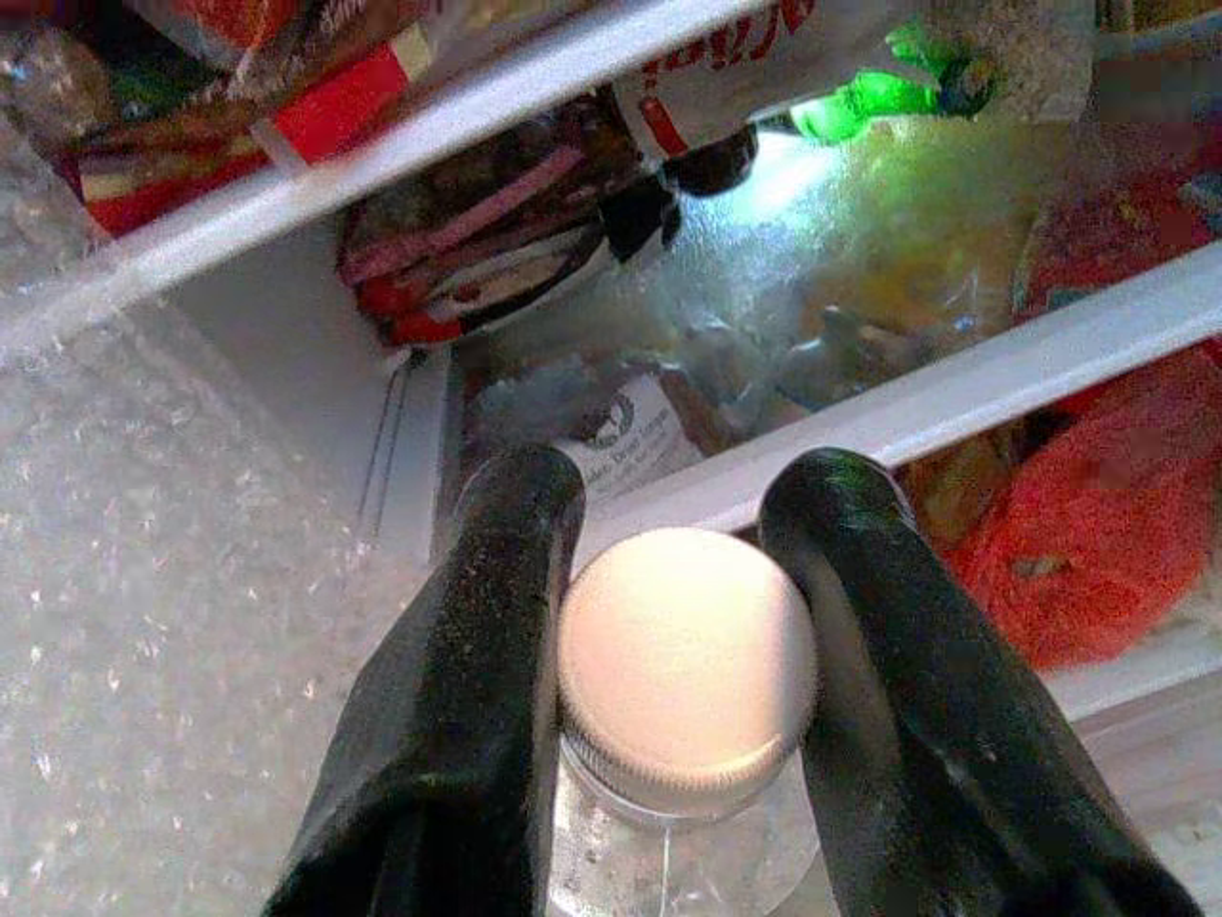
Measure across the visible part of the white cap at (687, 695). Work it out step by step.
Actual span ≈ 2.9 cm
Edges: (687, 530), (687, 814)
Span in pixels = 814 − 530 = 284 px
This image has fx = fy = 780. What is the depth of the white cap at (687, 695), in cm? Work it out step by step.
Depth = focal length × actual span / span in pixels = 780 × 2.9 / 284 = 8.0 cm
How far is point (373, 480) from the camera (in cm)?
39.6
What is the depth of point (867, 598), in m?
0.070
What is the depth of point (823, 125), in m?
0.517
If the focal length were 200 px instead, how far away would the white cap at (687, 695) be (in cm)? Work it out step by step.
Depth = focal length × actual span / span in pixels = 200 × 2.9 / 284 = 2.0 cm
